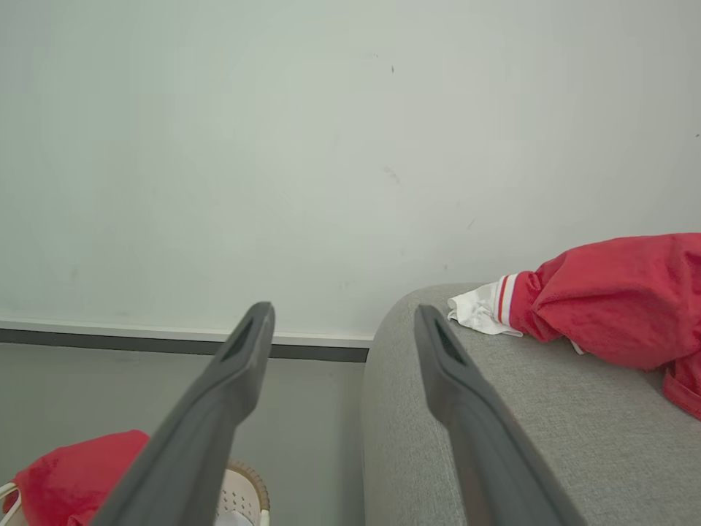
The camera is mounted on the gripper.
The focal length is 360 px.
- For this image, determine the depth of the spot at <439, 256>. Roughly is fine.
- 72 cm.
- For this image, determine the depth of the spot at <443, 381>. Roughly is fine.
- 8 cm.
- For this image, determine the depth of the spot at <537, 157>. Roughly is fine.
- 64 cm.
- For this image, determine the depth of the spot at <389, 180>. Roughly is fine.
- 65 cm.
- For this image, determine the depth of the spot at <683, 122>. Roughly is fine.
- 61 cm.
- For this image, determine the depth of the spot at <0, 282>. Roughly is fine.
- 73 cm.
